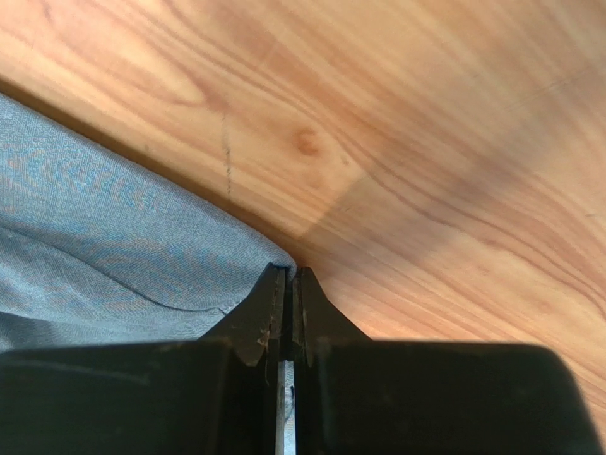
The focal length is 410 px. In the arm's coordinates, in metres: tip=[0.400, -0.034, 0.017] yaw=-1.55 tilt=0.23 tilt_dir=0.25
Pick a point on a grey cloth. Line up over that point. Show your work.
Grey cloth: pixel (60, 251)
Going straight down, the gripper lands at: (291, 268)
Error right in the picture ~ -0.083 m
Error up in the picture ~ 0.011 m
Picture right, in the arm's axes = (cos(yaw), sin(yaw)) = (cos(-1.55), sin(-1.55)) = (0.021, -1.000)
Picture up, in the arm's axes = (-sin(yaw), cos(yaw)) = (1.000, 0.021)
Move = error right * picture right + error up * picture up = -0.083 * (0.021, -1.000) + 0.011 * (1.000, 0.021) = (0.009, 0.083) m
Target = tip + move = (0.400, -0.034) + (0.009, 0.083) = (0.409, 0.049) m
Length of the move = sqrt(0.009**2 + 0.083**2) = 0.083 m
Lined up already (within 0.02 m)? 0.083 >= 0.02, so no
